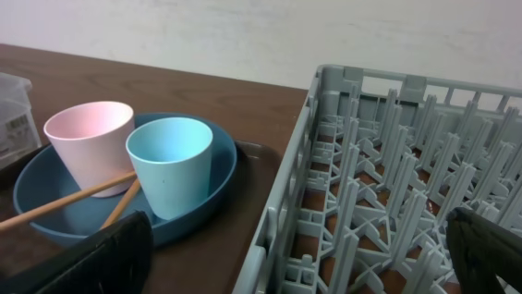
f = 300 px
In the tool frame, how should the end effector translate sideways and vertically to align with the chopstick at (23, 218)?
Left: 20.6 cm, then down: 8.7 cm.
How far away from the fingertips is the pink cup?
31.0 cm.
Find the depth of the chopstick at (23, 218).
22.7 cm.
